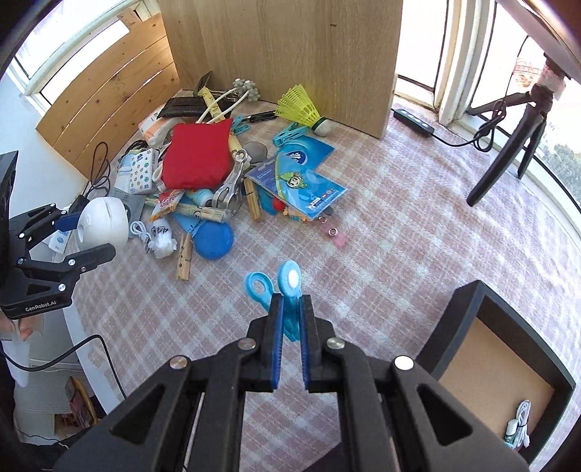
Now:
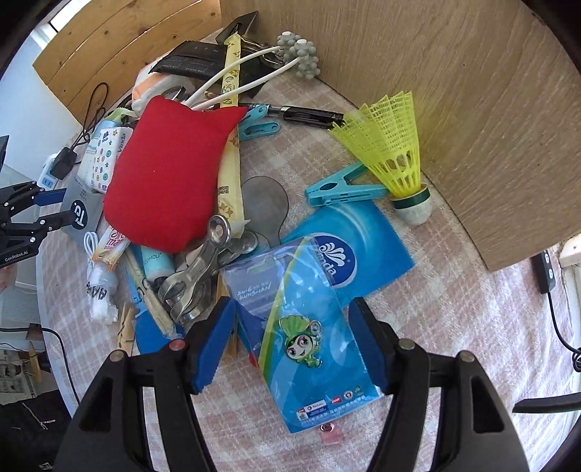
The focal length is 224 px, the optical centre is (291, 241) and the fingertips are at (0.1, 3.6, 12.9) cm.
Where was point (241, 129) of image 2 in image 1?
[232, 129]
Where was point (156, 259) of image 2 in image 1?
[204, 192]
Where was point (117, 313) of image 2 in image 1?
[176, 244]
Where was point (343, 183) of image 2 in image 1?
[287, 131]
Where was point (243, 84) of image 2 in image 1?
[223, 110]
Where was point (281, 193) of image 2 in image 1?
[262, 146]
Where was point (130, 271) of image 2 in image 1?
[185, 211]
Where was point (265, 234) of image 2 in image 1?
[260, 161]
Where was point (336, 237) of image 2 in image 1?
[293, 151]
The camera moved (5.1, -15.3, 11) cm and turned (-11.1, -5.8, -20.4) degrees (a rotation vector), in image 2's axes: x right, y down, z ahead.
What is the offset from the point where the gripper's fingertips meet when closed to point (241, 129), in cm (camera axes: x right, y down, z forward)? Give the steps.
Same point in image 1: (232, 129)
Lens distortion: too large to triangulate
Estimated depth ≈ 15.7 cm
Right of the camera ≈ -4.0 cm
Down from the camera ≈ -8.8 cm
Offset = (right, down, depth) − fingertips = (-4.0, -8.8, 15.7) − (0.1, 3.6, 12.9) = (-4.1, -12.4, 2.8) cm
If I closed now, would that point be between the fingertips? no
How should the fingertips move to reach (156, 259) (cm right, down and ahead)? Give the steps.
Same point in image 1: (204, 192)
Lens distortion: too large to triangulate
Estimated depth ≈ 13.8 cm
Right of the camera ≈ -9.7 cm
Down from the camera ≈ 1.3 cm
Offset = (right, down, depth) − fingertips = (-9.7, 1.3, 13.8) − (0.1, 3.6, 12.9) = (-9.8, -2.3, 0.9) cm
If I closed now, would that point be between the fingertips? no
